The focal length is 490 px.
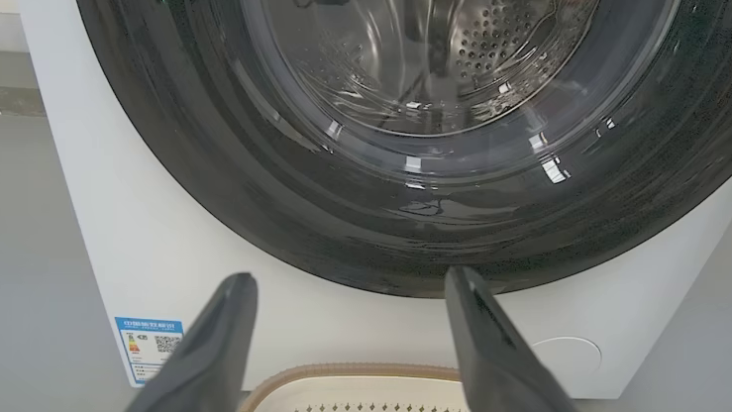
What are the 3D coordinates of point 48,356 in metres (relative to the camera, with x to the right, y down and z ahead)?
(-0.375, 0.178, 0.581)

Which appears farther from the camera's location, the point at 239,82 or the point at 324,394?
the point at 324,394

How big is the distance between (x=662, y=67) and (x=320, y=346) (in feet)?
1.257

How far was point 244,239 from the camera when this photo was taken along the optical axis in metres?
0.381

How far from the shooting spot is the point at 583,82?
0.369 metres

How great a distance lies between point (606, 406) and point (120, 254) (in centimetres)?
56.1

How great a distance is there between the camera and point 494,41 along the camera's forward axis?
371 millimetres

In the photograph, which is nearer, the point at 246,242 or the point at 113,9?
the point at 113,9

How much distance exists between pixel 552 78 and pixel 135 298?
1.349 feet

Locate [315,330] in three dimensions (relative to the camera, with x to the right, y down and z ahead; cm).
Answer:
(-5.0, 12.3, 49.2)

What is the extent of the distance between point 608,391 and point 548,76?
0.391 meters

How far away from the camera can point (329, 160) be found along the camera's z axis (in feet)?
1.219

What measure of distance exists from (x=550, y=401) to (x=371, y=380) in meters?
0.405

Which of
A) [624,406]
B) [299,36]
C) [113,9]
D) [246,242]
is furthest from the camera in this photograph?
[624,406]

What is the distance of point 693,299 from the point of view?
759mm

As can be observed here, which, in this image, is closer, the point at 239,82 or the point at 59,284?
the point at 239,82

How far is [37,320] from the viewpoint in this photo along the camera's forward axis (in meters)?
0.626

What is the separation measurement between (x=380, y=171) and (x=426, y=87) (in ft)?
0.251

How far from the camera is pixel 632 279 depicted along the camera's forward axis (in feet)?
1.530

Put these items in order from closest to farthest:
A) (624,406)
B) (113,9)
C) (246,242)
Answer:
(113,9) → (246,242) → (624,406)

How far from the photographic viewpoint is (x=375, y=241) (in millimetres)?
384

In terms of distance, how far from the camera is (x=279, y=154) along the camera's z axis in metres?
0.357

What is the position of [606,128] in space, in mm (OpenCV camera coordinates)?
(175, -56, 360)
